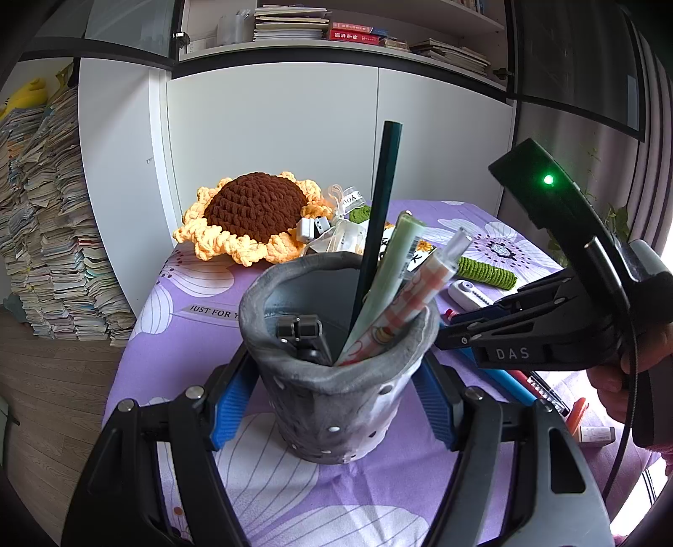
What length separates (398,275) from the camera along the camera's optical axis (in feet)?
0.307

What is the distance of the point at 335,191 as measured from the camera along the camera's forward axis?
0.307 metres

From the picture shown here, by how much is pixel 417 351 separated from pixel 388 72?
0.687m

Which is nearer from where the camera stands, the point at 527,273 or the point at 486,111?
the point at 527,273

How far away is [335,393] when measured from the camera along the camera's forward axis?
0.210ft

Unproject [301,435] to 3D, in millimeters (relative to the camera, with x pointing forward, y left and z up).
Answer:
(93, 15, -67)

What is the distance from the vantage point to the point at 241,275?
0.267 m

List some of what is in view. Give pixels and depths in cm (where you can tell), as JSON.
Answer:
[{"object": "grey pen holder", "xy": [337, 379], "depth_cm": 6.5}, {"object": "patterned clear-capped pen", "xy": [414, 303]}, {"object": "pale green pen", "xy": [389, 265], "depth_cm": 9.4}, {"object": "dark green pencil", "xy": [379, 219], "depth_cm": 9.1}]

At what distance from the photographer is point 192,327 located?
0.654 feet

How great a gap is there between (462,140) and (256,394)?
0.814 metres

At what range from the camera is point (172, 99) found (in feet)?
1.319

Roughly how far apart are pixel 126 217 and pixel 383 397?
687 mm

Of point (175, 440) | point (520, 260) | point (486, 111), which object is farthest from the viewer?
point (486, 111)

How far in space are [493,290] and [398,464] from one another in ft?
0.722

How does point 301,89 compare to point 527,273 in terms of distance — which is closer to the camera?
point 527,273

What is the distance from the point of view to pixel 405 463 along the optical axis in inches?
4.61

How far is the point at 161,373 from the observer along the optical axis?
155 mm

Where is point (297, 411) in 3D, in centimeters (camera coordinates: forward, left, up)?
(7.8, 1.4, -4.6)
